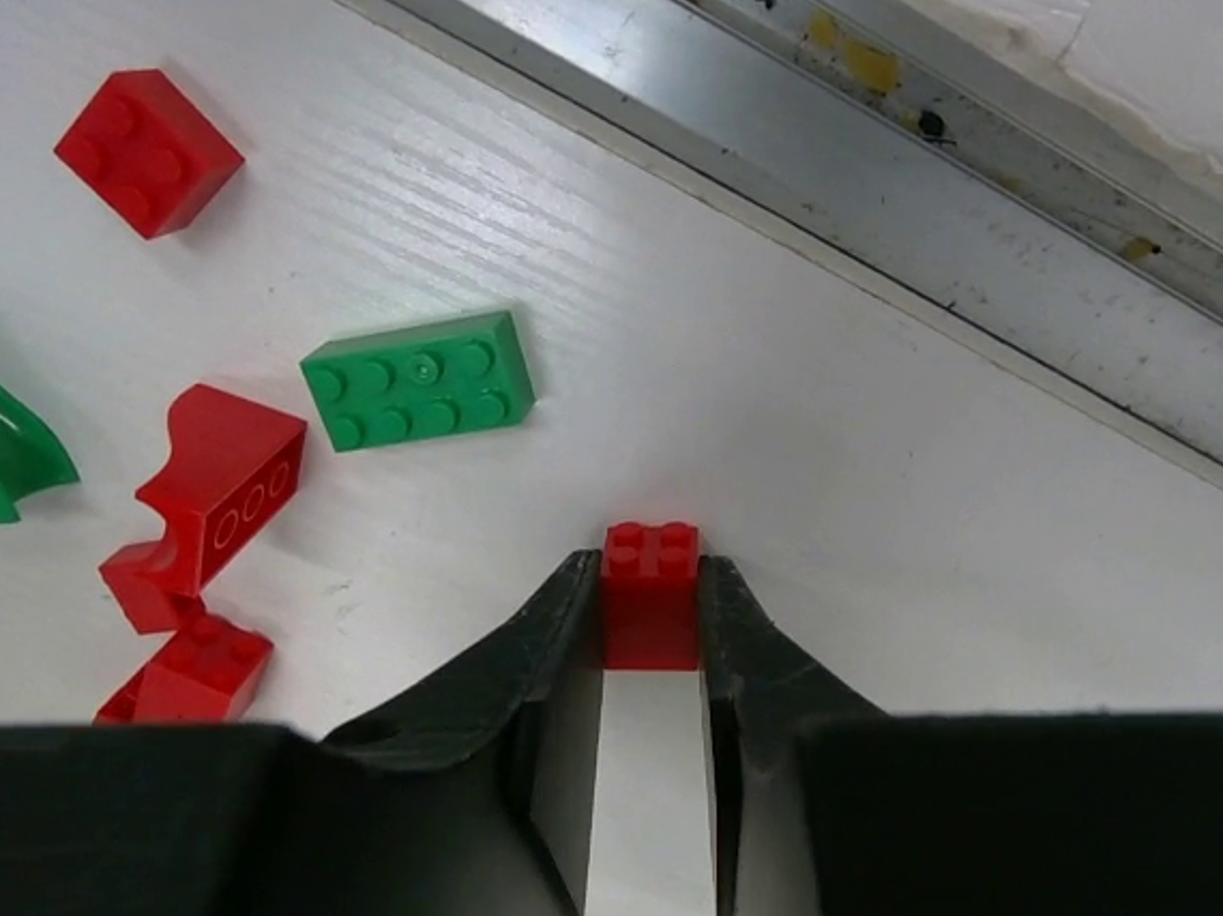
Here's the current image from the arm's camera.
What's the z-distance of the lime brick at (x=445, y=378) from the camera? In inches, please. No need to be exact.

Looking through the camera, the lime brick at (x=445, y=378) is about 5 in away.

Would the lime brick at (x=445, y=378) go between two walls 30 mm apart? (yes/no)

yes

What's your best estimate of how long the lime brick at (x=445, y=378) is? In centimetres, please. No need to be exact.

End to end, the lime brick at (x=445, y=378) spans about 3 cm.

